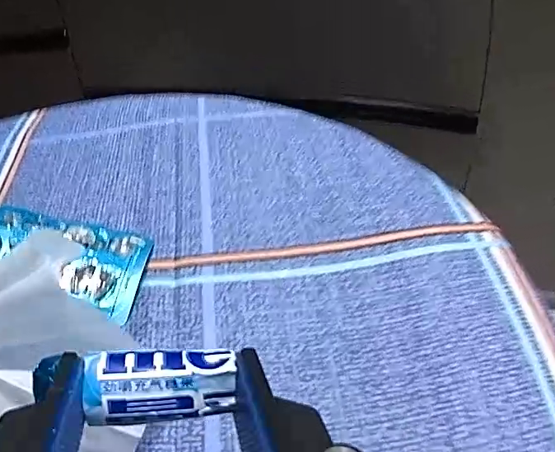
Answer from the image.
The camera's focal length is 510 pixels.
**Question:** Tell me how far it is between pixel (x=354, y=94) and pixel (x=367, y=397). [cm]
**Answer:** They're about 62.1 cm apart.

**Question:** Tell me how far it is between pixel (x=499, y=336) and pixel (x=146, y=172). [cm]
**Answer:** They're about 24.5 cm apart.

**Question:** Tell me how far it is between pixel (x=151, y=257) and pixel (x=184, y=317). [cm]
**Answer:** They're about 4.8 cm apart.

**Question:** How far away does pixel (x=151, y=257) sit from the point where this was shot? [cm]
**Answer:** Pixel (x=151, y=257) sits about 27.3 cm away.

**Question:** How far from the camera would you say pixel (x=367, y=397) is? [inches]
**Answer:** I'd estimate 8.1 in.

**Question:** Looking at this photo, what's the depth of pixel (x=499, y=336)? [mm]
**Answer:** About 225 mm.

